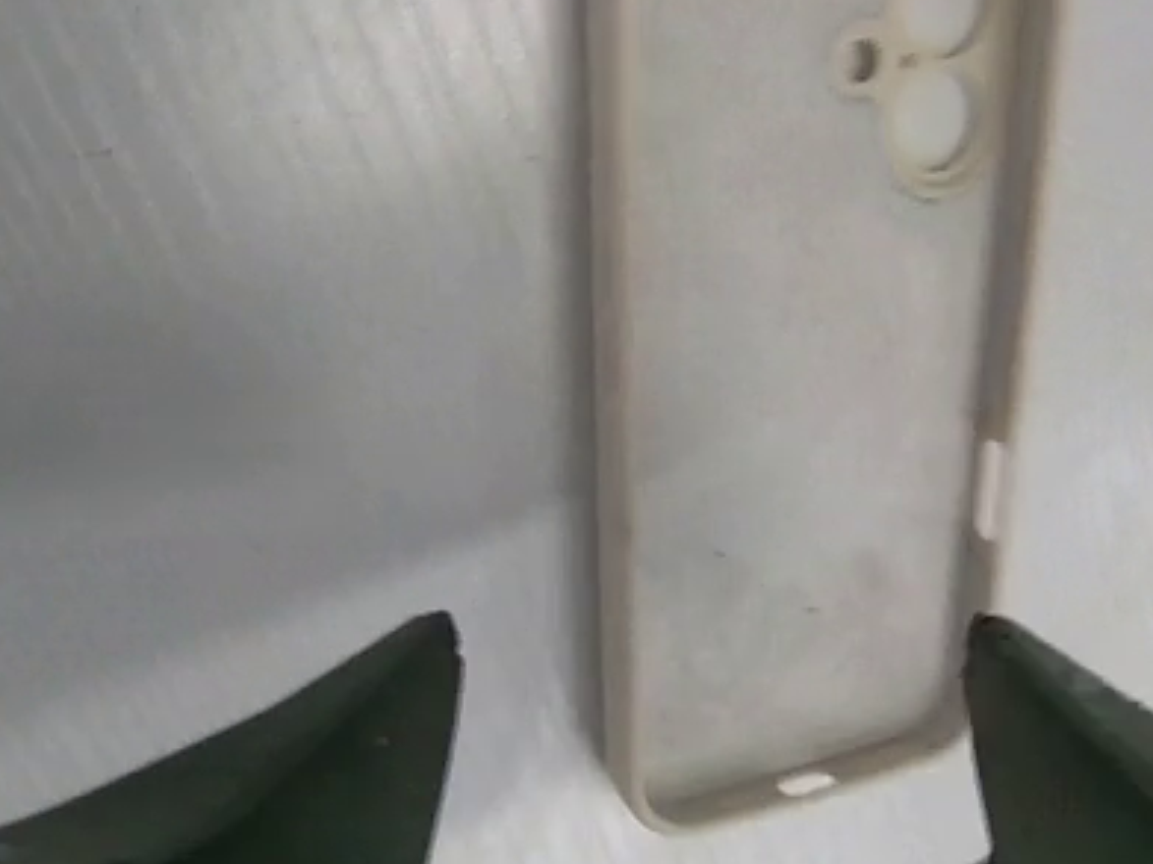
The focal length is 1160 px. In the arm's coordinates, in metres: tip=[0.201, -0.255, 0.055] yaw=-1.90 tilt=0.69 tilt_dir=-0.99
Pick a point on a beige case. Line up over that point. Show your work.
Beige case: at (809, 255)
Spot straight below the gripper: (596, 538)
Offset right in the picture: about 0.035 m
Offset up in the picture: about 0.042 m
Picture right, in the arm's axes = (cos(yaw), sin(yaw)) = (cos(-1.90), sin(-1.90)) = (-0.323, -0.946)
Picture up, in the arm's axes = (-sin(yaw), cos(yaw)) = (0.946, -0.323)
Move = offset right * picture right + offset up * picture up = 0.035 * (-0.323, -0.946) + 0.042 * (0.946, -0.323) = (0.028, -0.047) m
Target = tip + move = (0.201, -0.255) + (0.028, -0.047) = (0.229, -0.302) m
Length of the move = sqrt(0.028^2 + (-0.047)^2) = 0.055 m
Lined up already (within 0.02 m)? 0.055 >= 0.02, so no
